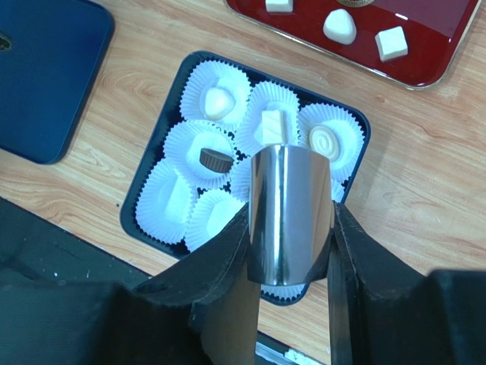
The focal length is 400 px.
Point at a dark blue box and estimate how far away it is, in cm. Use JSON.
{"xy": [128, 207], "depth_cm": 37.0}
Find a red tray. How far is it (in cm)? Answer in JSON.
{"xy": [444, 0], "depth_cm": 39.1}
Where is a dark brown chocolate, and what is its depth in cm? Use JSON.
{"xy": [215, 160], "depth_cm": 39.0}
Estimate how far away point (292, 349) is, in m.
0.391
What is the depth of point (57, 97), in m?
0.439
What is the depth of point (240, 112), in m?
0.391
